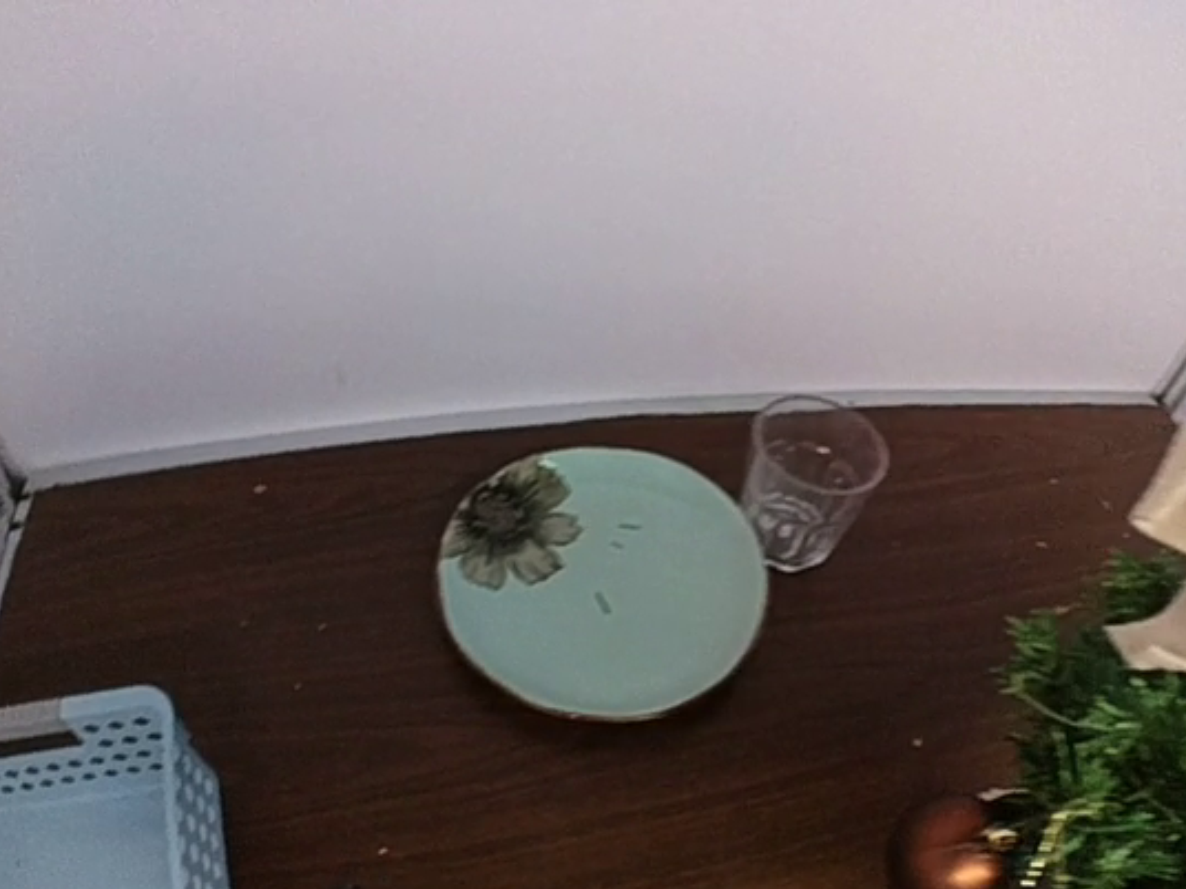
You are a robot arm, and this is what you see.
How do I get the pale green plate at (605, 578) to the location of the brown bauble at (952, 856)? Answer in camera directions: left/right, up/down, forward/back. (in inches) Positive means right and up and forward.
Answer:
(5.4, -3.4, -9.0)
Is the measured width of the pale green plate at (605, 578) below 17 in? Answer yes or no.
Answer:
yes
